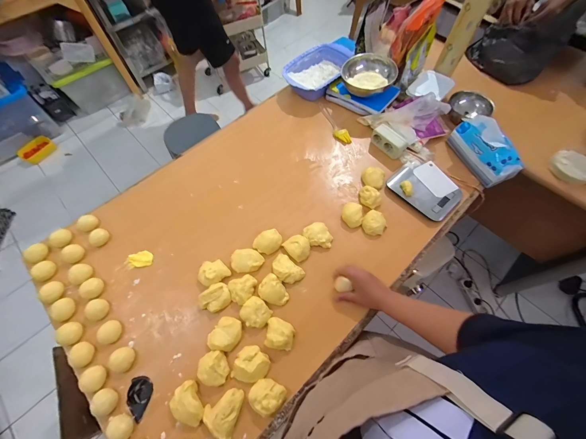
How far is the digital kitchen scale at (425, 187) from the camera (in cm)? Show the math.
Opposite edges: (402, 167), (450, 212)
Real size ≈ 18.3 cm
Size in the image = √((450 − 402)² + (212 − 167)²) = 66 px
Focal length ≈ 260 px
Distance = focal length × real size / size in the image = 260 × 18.3 / 66 = 72.1 cm
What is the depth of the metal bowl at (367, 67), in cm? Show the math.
Opposite edges: (340, 74), (398, 74)
Real size ≈ 18.8 cm
Size in the image = 398 − 340 = 58 px
Distance = focal length × real size / size in the image = 260 × 18.8 / 58 = 84.3 cm
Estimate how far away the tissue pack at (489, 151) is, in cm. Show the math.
Opposite edges: (463, 120), (507, 179)
Real size ≈ 20.7 cm
Size in the image = √((507 − 463)² + (179 − 120)²) = 74 px
Distance = focal length × real size / size in the image = 260 × 20.7 / 74 = 72.7 cm
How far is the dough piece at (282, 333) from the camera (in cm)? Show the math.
Opposite edges: (281, 318), (276, 349)
Real size ≈ 6.8 cm
Size in the image = √((281 − 276)² + (349 − 318)²) = 31 px
Distance = focal length × real size / size in the image = 260 × 6.8 / 31 = 57.0 cm
